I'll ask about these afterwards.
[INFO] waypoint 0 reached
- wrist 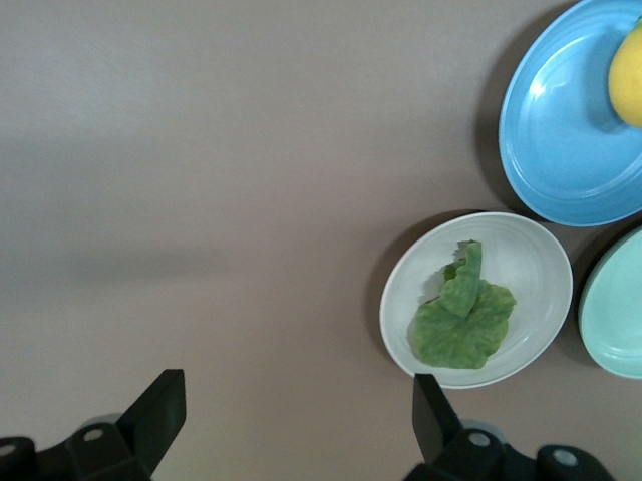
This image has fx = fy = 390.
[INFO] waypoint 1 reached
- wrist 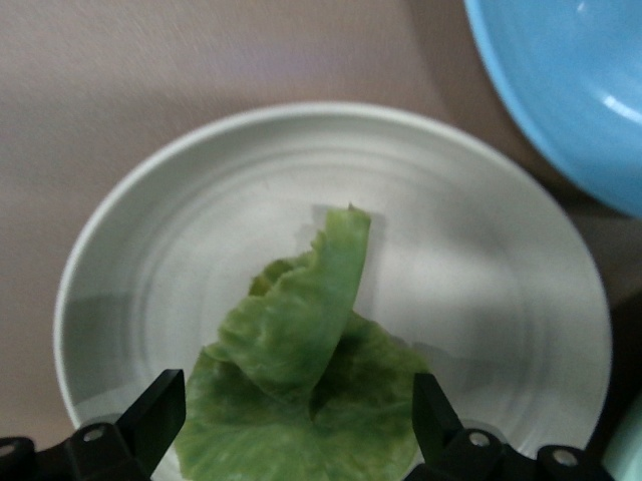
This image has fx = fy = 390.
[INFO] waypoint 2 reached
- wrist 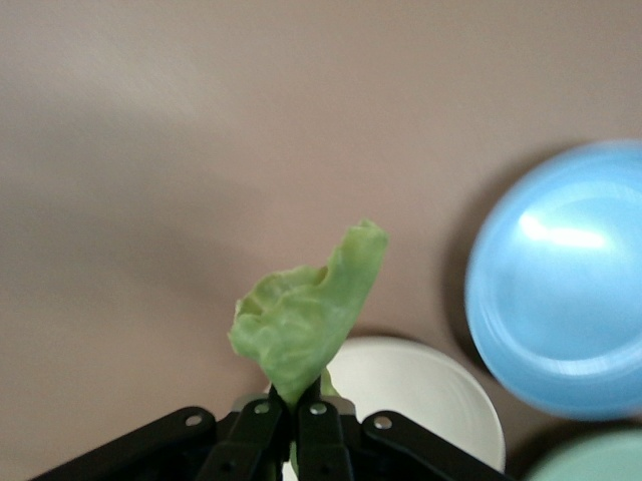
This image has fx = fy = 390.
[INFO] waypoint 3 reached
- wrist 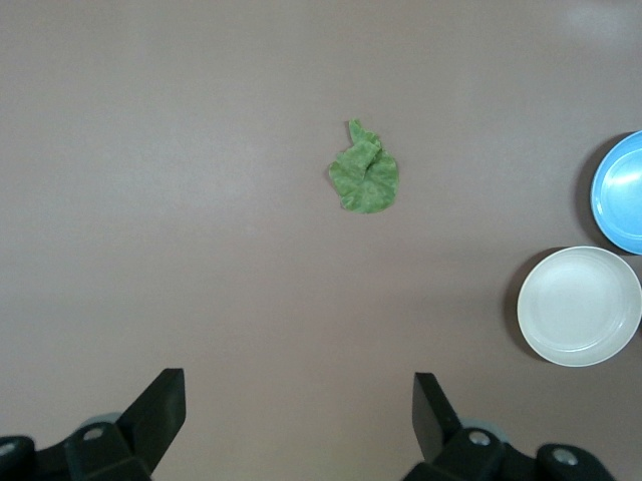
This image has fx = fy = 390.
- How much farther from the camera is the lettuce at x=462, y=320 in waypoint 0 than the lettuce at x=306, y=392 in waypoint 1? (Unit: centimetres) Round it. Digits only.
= 26
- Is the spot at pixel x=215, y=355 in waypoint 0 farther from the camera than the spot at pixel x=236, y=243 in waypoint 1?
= Yes.
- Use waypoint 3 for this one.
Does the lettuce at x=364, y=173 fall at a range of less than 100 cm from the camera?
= Yes.
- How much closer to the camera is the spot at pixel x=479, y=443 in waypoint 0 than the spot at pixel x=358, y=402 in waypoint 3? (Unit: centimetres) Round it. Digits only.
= 57
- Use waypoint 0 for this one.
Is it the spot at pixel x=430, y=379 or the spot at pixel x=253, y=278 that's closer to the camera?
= spot at pixel x=430, y=379
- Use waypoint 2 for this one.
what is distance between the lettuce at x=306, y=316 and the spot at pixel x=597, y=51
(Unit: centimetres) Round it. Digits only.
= 28
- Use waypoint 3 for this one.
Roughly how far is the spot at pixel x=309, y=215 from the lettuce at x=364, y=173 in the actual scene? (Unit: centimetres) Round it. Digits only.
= 11
